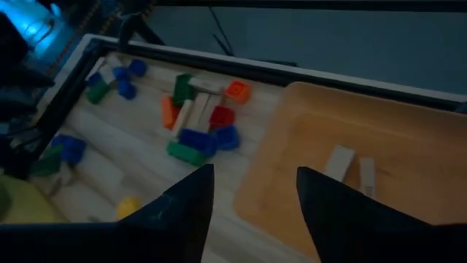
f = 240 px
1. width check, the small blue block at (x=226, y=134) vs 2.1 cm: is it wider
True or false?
True.
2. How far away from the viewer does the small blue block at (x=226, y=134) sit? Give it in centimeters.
37.6 cm.
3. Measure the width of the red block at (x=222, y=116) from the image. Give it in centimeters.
I'd estimate 4.2 cm.
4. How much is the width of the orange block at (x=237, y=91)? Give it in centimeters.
About 3.9 cm across.
